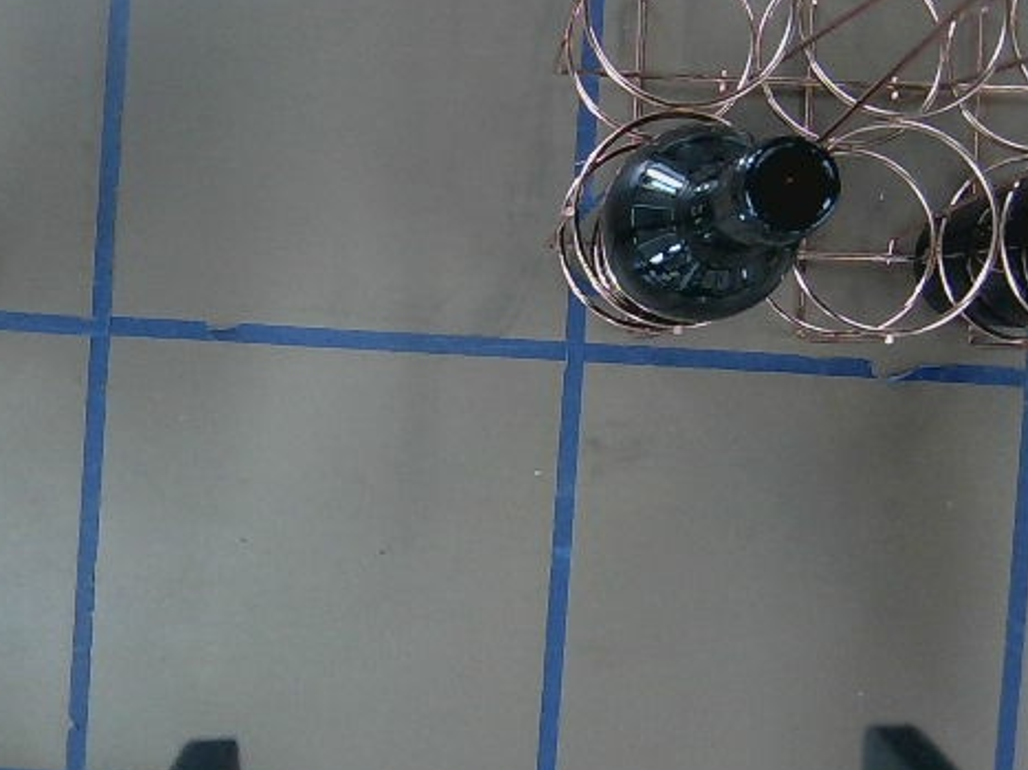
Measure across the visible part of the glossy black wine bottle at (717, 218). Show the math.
Actual size ≈ 6.9 cm
Edges: (631, 154), (786, 270)
Size in pixels = √((786 - 631)² + (270 - 154)²) = 194 px
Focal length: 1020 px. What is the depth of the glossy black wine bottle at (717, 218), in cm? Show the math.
Distance = focal length · actual size / size in pixels = 1020 · 6.9 / 194 = 36.3 cm
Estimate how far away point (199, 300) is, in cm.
52.5
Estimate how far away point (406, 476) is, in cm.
52.7
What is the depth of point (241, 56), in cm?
52.2
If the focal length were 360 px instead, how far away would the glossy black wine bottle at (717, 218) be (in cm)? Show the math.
Distance = focal length · actual size / size in pixels = 360 · 6.9 / 194 = 12.8 cm
